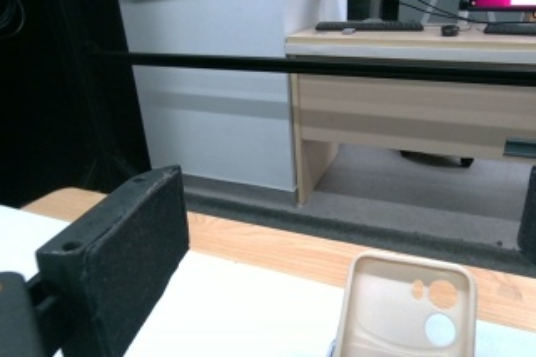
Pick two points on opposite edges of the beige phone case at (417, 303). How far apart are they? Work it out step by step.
Real span: about 8.2 cm
Edge pixels: (343, 303), (476, 303)
Span in pixels = 476 - 343 = 133 px
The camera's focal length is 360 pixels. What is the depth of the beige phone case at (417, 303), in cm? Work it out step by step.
Depth = focal length * real span / span in pixels = 360 * 8.2 / 133 = 22.2 cm
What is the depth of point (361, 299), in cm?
24.2
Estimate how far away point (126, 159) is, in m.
1.508
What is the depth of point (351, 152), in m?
2.158
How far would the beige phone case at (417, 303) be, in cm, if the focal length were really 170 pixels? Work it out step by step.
Depth = focal length * real span / span in pixels = 170 * 8.2 / 133 = 10.5 cm
